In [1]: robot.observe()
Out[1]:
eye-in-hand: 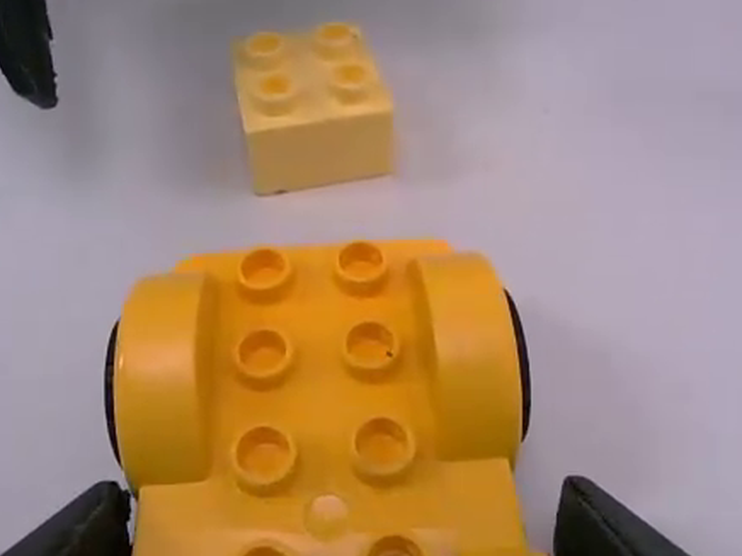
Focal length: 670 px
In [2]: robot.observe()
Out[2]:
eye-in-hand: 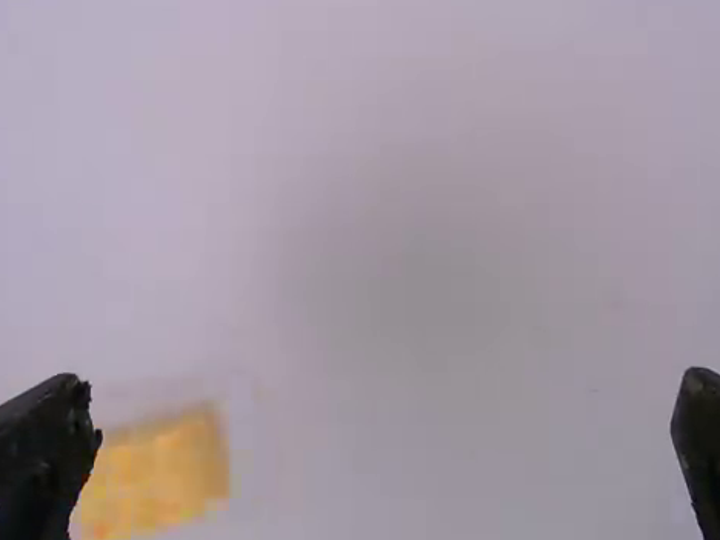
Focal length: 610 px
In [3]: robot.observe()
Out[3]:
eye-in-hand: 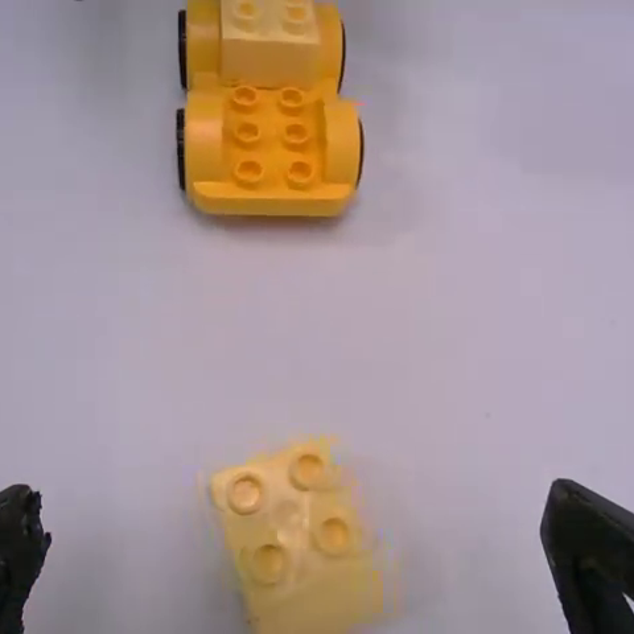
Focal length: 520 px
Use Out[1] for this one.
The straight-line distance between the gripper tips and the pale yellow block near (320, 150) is 3.2 in.
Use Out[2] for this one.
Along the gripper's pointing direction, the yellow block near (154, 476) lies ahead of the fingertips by 3.2 in.
